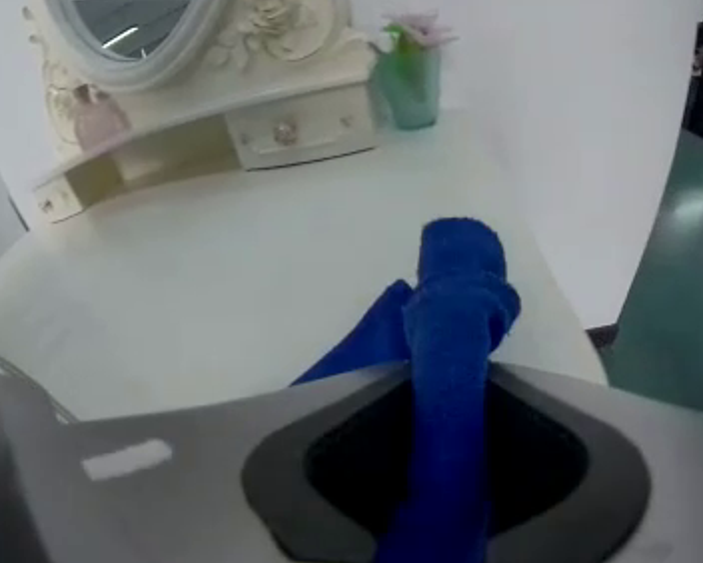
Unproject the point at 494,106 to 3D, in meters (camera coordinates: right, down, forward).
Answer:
(0.193, -0.249, 0.347)

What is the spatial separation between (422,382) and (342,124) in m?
0.295

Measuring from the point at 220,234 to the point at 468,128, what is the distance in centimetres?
30.2

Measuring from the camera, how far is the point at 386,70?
12.33 inches

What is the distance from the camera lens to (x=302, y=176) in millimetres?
322

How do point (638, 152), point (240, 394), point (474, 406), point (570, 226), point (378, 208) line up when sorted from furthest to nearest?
point (570, 226) > point (638, 152) > point (378, 208) > point (240, 394) > point (474, 406)

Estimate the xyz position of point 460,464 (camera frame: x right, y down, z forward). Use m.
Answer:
(0.027, 0.053, 0.078)

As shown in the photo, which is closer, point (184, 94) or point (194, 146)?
point (184, 94)

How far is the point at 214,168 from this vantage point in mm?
427

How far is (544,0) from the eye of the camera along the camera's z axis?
0.733 feet

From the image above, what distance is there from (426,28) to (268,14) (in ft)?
0.699

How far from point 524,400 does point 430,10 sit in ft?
1.381

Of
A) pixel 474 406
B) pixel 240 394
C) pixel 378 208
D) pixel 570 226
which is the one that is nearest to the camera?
pixel 474 406

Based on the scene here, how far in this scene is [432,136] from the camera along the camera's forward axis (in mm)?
325

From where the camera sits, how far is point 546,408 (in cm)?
6.8

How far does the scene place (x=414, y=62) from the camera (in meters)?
0.292

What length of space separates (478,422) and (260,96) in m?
0.344

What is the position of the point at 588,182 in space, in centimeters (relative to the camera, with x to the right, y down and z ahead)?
(40.7, -16.2, 39.6)

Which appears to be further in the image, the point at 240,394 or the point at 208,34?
the point at 208,34

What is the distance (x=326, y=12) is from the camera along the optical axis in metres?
0.298

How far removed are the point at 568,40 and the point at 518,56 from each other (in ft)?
0.264

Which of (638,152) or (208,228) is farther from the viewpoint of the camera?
(638,152)

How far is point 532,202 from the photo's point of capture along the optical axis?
45.0cm
